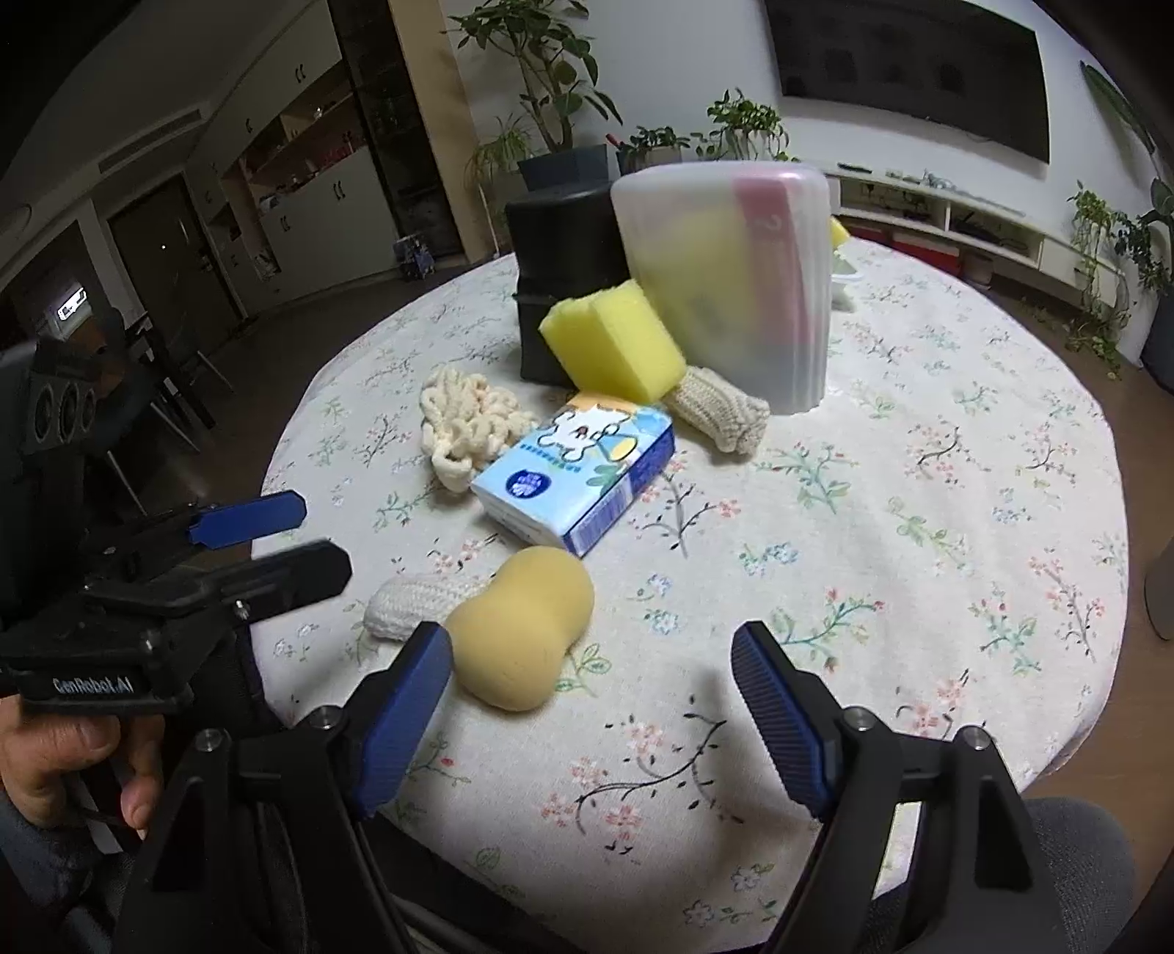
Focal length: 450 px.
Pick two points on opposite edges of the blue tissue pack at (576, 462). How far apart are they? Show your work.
Actual size ≈ 5.3 cm
Endpoints: (540, 427), (625, 511)
Size in the image = √((625 - 540)² + (511 - 427)²) = 120 px
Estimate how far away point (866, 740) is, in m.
0.062
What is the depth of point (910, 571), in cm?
14.2
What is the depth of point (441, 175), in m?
1.839
